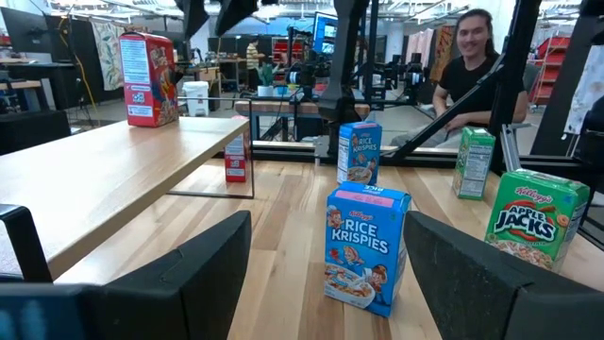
where's the blue box at (x=368, y=247) from the tool tip, lateral vertical and depth
Tell me briefly. It needs 0.051 m right, 0.112 m down and 0.154 m forward.
